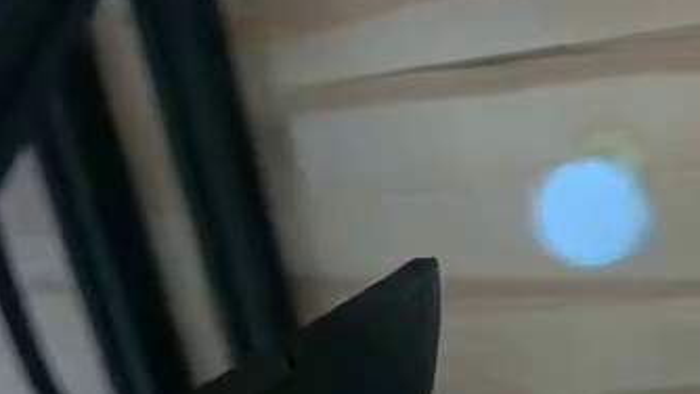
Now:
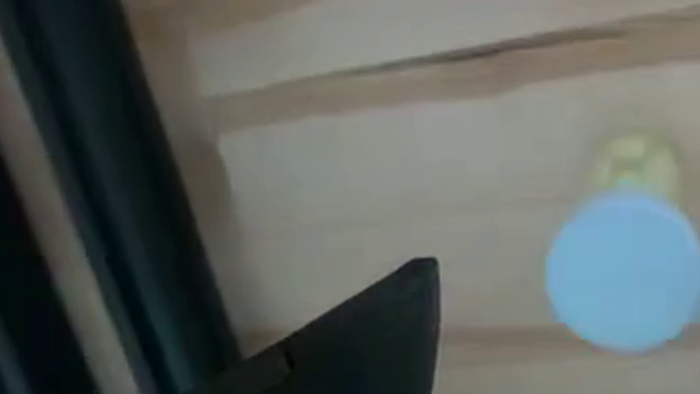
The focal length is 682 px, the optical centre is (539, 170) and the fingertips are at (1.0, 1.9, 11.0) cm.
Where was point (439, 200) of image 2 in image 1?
[460, 174]
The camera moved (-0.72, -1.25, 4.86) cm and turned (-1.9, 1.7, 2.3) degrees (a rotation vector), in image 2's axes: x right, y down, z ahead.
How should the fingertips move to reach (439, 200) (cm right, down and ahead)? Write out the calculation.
In image 1: (460, 174)
Lens distortion: small
Corrected for the turn = (460, 174) rotated by (1.9, -1.7, -2.3) degrees = (439, 155)
Shift in y = 155 - 200 = -45 px
Pixels from centre = 155 - 170 = -15 px
Depth = (focal length * move down - pixels from centre * move ahead) / shift = (682 * (-1.25) - (-15) * 4.86) / (-45) = (-852.5 - (-72.9)) / (-45) = -779.6 / (-45) = 17.3 cm
Right of the camera = (x - centre x) * depth / focal length = (439 - 539) * 17.3 / 682 = -2.5 cm
Down from the camera = (y - centre y) * depth / focal length = (200 - 170) * 17.3 / 682 = 0.8 cm
Offset = (right, down, depth) - fingertips = (-2.5, 0.8, 17.3) - (1.0, 1.9, 11.0) = (-3.5, -1.1, 6.3) cm
Between the fingers? no
